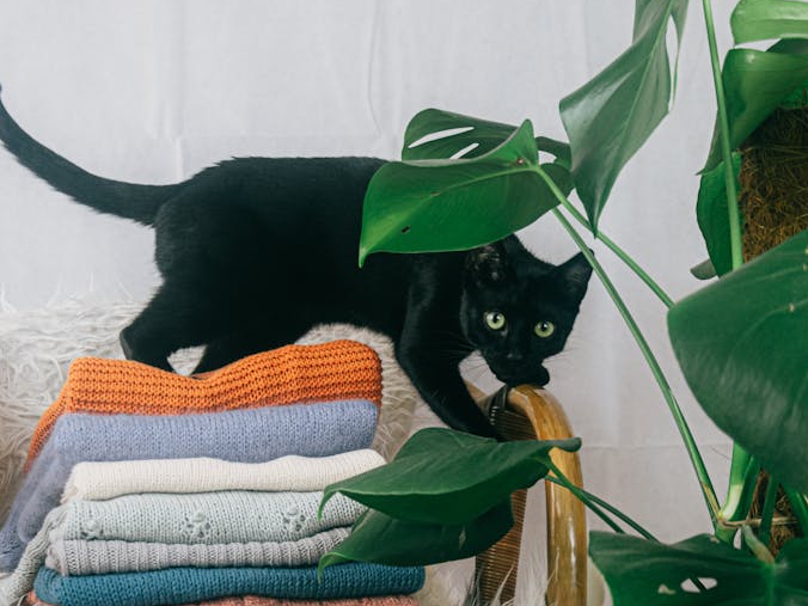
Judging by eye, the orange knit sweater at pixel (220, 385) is 1.86 m from the camera.
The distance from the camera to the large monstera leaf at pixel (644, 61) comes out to 1.51 m.
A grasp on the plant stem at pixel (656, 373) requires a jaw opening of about 0.01 m.
